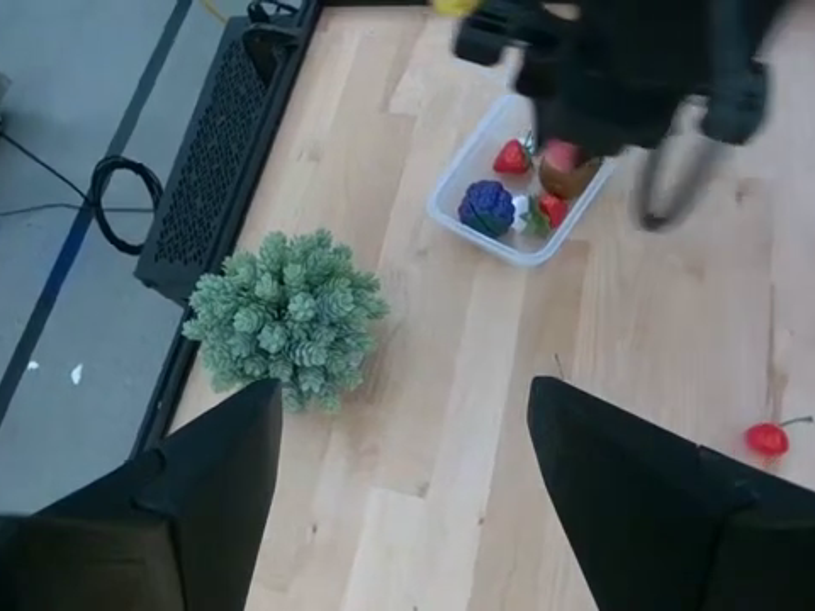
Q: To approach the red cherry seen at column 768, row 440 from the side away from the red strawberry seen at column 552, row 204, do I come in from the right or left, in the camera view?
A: right
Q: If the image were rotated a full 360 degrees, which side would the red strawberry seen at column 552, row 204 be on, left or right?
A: right
